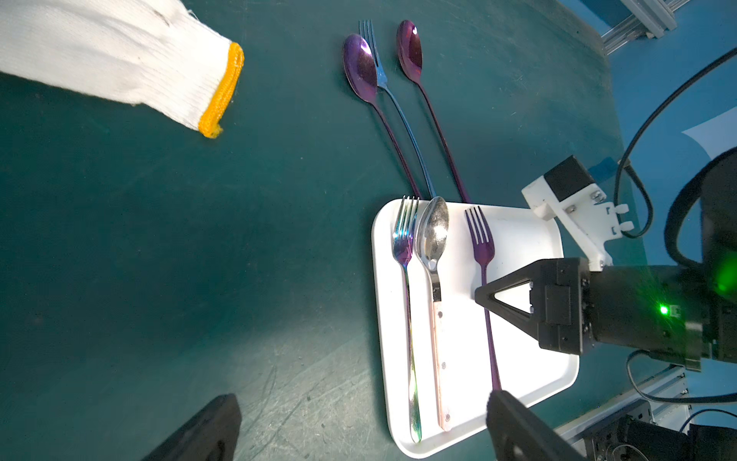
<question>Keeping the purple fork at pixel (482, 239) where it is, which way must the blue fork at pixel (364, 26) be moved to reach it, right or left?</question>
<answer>right</answer>
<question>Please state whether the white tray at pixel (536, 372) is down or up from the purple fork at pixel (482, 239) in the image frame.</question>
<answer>down</answer>
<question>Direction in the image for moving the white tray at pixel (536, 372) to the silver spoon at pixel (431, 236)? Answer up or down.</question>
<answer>up</answer>
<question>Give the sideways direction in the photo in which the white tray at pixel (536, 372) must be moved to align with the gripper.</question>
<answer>left</answer>
